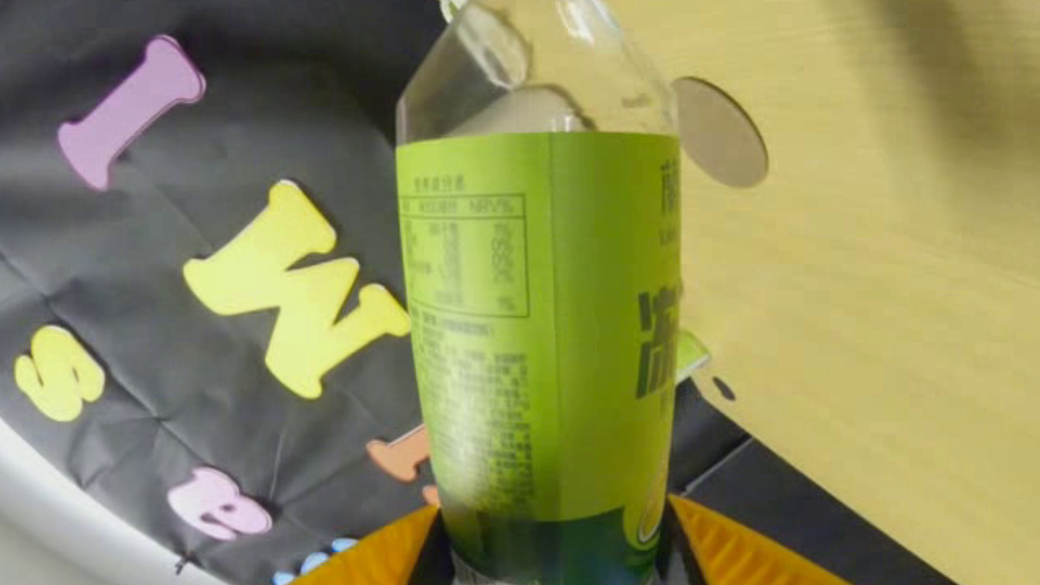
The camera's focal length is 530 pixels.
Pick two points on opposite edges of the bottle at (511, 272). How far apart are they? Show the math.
Physical span: about 5.3 cm
Endpoints: (408, 278), (681, 263)
Span in the image = sqrt((681 - 408)^2 + (278 - 263)^2) = 273 px
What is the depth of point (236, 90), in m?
0.655
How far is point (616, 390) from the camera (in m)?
0.097
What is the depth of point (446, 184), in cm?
8.9
